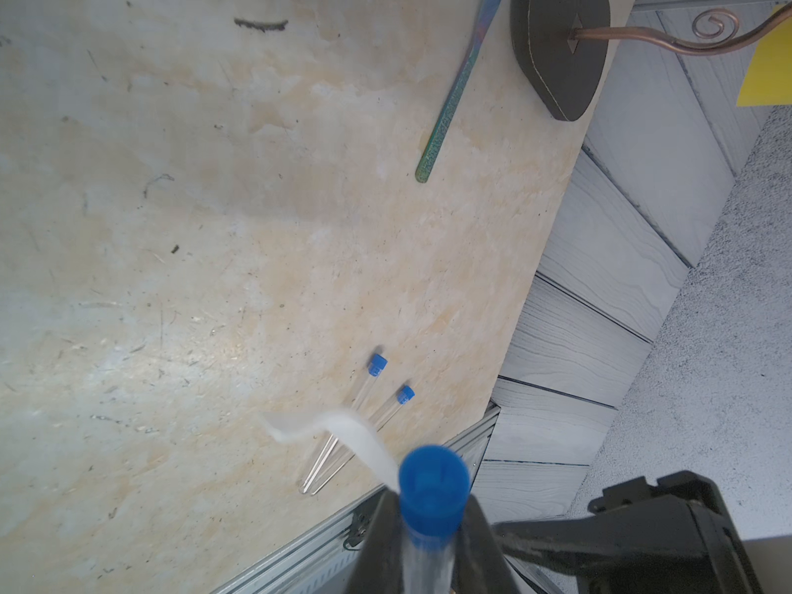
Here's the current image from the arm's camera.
Input: Starting at the camera, which would the arm touch after the shorter straight move, the test tube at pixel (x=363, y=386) or the blue cap at pixel (x=425, y=496)?
Output: The blue cap
Input: If an ultrasonic sensor beside the lens pinged both, which echo would return last: the blue cap at pixel (x=425, y=496) or the test tube?
Output: The test tube
